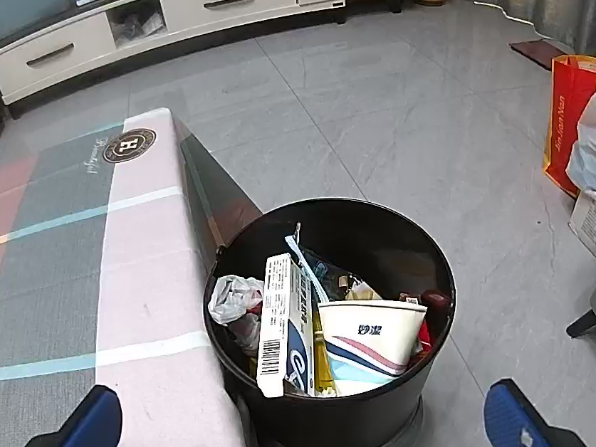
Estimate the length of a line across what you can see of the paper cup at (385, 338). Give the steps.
True span ≈ 7.8 cm
Edges: (326, 351), (418, 332)
Span in the image = √((418 - 326)² + (351 - 332)²) = 94 px
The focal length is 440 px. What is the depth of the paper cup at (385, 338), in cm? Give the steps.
Depth = focal length · true span / span in the image = 440 · 7.8 / 94 = 36.5 cm
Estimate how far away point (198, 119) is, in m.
1.408
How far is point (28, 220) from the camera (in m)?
0.495
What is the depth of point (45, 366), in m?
0.353
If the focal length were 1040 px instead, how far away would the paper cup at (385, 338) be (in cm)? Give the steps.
Depth = focal length · true span / span in the image = 1040 · 7.8 / 94 = 86.3 cm
